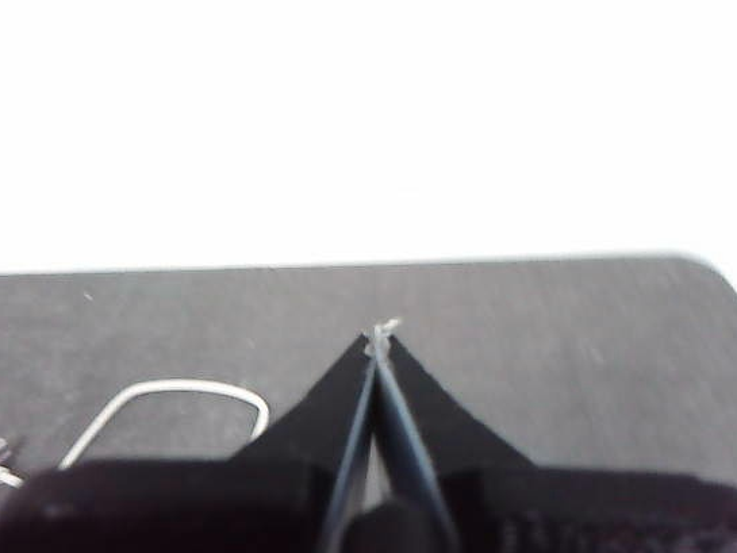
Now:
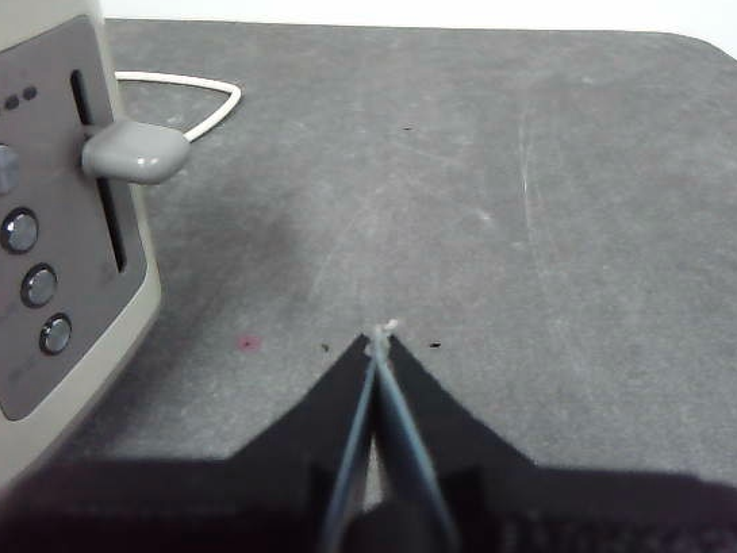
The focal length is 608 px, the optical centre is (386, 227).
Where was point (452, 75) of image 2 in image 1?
[466, 351]
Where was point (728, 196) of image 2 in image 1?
out of view
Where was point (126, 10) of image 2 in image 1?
[159, 263]
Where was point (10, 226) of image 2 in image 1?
out of view
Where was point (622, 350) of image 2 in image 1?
out of view
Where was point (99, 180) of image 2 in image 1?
out of view
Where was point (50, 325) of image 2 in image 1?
out of view
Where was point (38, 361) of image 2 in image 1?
out of view
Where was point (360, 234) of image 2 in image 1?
out of view
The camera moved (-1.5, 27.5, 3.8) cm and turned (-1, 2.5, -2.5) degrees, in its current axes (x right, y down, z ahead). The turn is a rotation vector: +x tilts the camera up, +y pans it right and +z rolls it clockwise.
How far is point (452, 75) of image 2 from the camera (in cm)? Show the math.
Same point in image 1: (466, 351)
Lens distortion: small
With the camera's turn undone = (466, 351) rotated by (1, -2.5, 2.5) degrees = (434, 342)
Parallax in y = 342 − 75 = 267 px
Pixels from centre = 342 − 227 = 115 px
Depth = (focal length × move down − pixels from centre × move ahead) / parallax = (608 × 27.5 − 115 × 3.8) / 267 = (16720 − 437) / 267 = 16283 / 267 = 61.0 cm
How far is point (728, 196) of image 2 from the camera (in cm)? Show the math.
Same point in image 1: out of view, so can't triangulate
Depth by eye ≈ 42.5 cm
